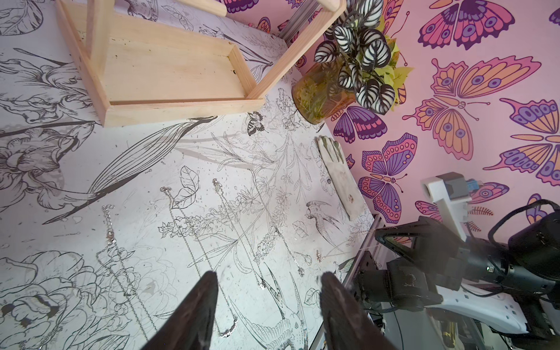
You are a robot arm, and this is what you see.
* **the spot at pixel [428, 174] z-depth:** 0.61 m
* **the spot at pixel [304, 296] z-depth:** 0.37 m
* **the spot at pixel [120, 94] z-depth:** 0.28 m
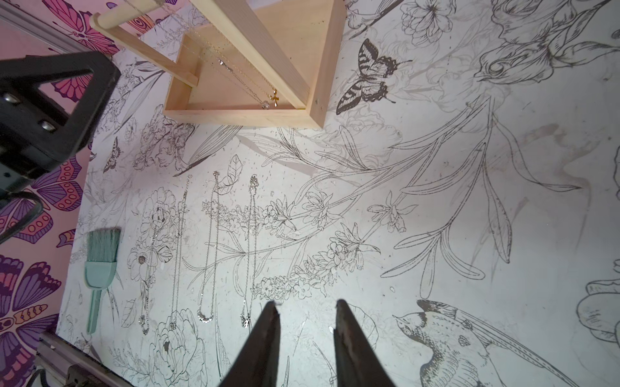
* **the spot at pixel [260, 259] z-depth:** 0.29 m
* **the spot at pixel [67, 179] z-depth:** 0.61 m
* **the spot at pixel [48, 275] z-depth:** 0.57 m
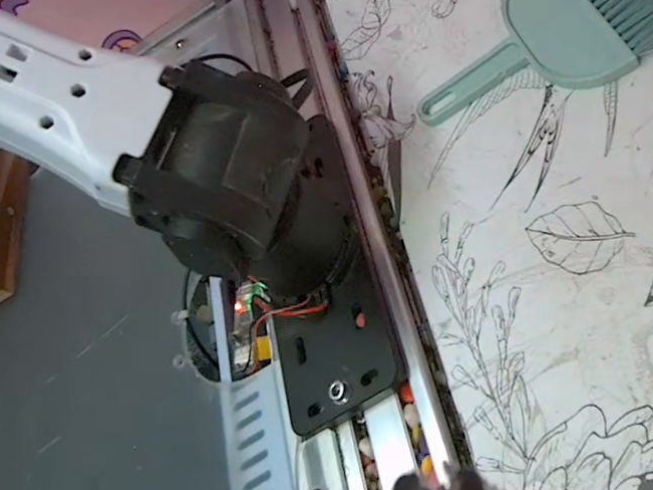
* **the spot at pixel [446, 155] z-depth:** 0.43 m
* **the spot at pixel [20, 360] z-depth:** 0.56 m
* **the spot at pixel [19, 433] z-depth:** 0.53 m
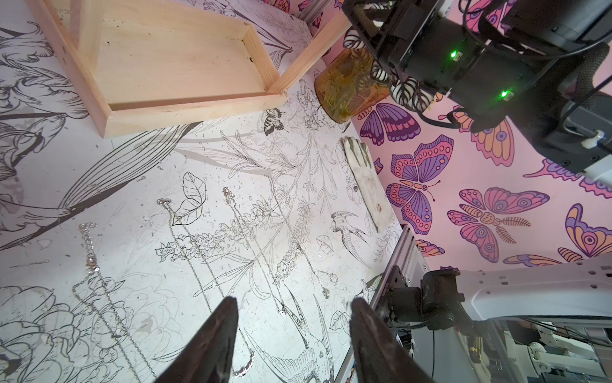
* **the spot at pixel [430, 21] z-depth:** 0.22 m
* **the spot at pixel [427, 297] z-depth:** 0.41 m
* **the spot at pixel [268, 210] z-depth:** 0.34 m
